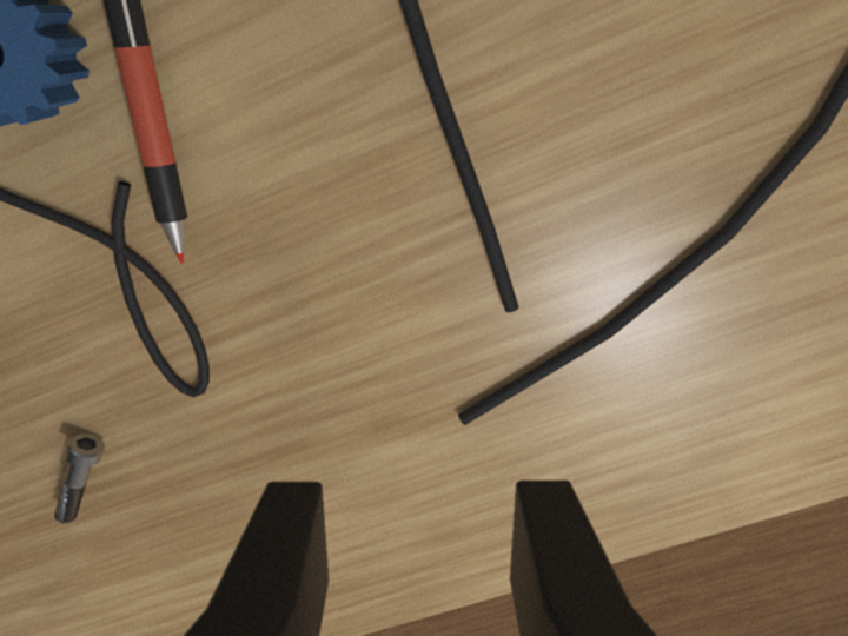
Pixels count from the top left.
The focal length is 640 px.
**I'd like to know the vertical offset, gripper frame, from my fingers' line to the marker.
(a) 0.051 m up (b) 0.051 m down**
a

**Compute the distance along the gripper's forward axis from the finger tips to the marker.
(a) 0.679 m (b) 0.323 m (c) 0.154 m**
c

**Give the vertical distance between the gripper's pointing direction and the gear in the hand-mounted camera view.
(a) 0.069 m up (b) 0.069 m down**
a

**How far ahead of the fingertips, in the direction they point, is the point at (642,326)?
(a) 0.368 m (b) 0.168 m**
b

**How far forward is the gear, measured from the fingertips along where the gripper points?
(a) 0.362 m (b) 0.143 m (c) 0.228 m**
b

